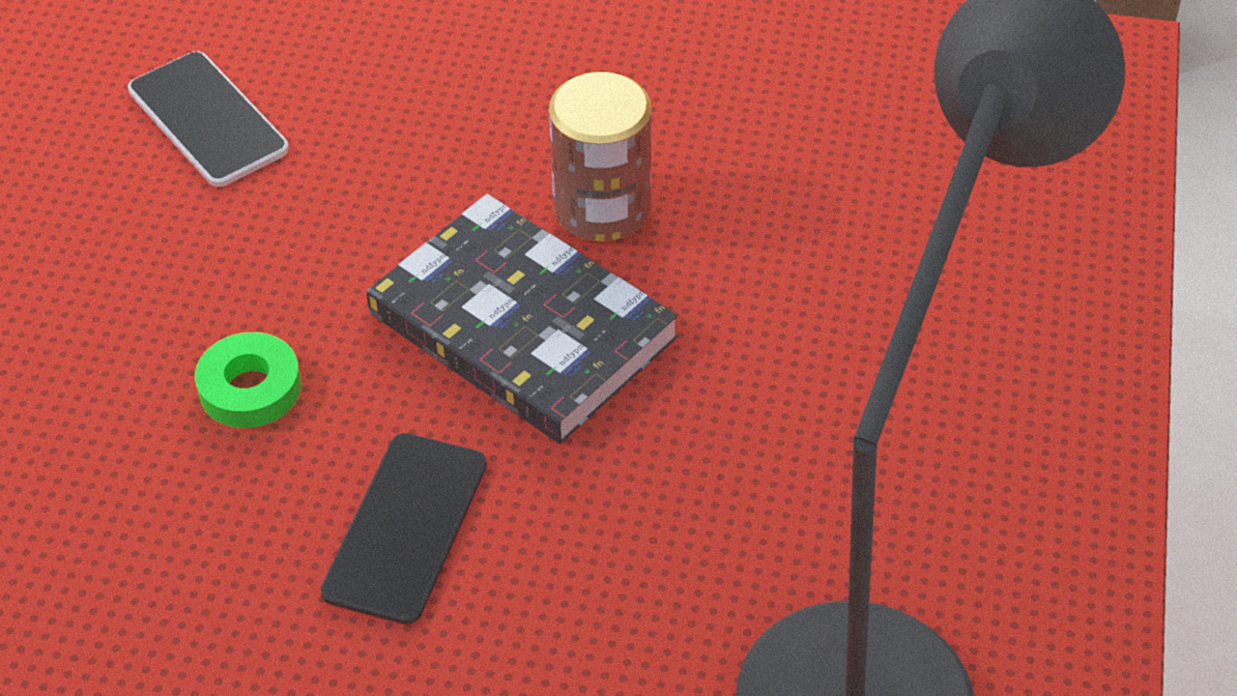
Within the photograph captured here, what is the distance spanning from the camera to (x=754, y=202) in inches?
63.63

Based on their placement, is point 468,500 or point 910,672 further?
point 468,500

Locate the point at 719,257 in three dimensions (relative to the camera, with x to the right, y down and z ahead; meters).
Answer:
(0.075, -0.067, 1.580)

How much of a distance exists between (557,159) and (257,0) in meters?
0.375

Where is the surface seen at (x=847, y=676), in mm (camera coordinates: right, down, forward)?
(138, 197, 1276)

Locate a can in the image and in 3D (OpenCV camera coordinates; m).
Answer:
(601,156), at (-0.012, -0.137, 1.517)

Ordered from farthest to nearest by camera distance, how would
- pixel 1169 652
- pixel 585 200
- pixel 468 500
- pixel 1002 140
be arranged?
pixel 1169 652
pixel 585 200
pixel 468 500
pixel 1002 140

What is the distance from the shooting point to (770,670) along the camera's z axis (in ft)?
4.358

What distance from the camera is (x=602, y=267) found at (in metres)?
1.541

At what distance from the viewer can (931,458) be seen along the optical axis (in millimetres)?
1457

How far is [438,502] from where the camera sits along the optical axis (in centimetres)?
142.6

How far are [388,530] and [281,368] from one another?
6.13 inches

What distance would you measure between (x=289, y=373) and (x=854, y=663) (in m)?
0.470

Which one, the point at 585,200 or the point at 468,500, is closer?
the point at 468,500

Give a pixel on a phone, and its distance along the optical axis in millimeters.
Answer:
[404,529], 1412 millimeters

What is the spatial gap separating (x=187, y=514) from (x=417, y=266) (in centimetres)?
25.1

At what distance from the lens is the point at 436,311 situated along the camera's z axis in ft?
4.970

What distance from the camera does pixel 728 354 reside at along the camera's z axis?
4.983 feet

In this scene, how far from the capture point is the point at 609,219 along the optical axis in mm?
1568
